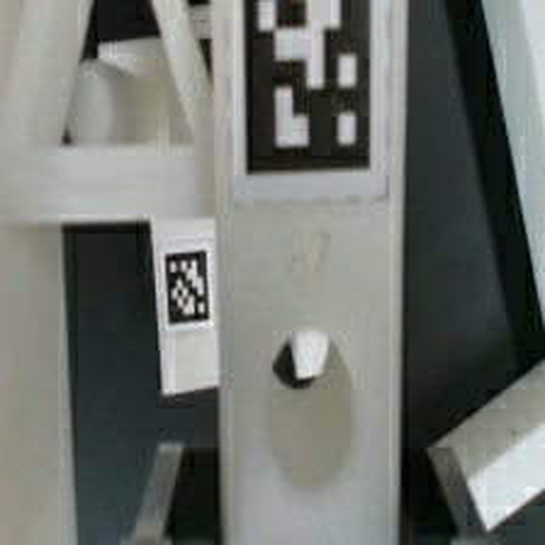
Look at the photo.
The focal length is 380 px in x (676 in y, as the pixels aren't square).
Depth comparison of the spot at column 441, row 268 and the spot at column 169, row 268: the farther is the spot at column 441, row 268.
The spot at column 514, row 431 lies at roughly 20.7 centimeters from the camera.
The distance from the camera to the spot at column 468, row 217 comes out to 21.7 centimeters.
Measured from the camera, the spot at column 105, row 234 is 21.5 centimeters away.
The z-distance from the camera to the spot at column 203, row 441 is 23.0 centimeters.
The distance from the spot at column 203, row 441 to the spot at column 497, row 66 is 20.2 centimeters.
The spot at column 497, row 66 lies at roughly 20.6 centimeters from the camera.
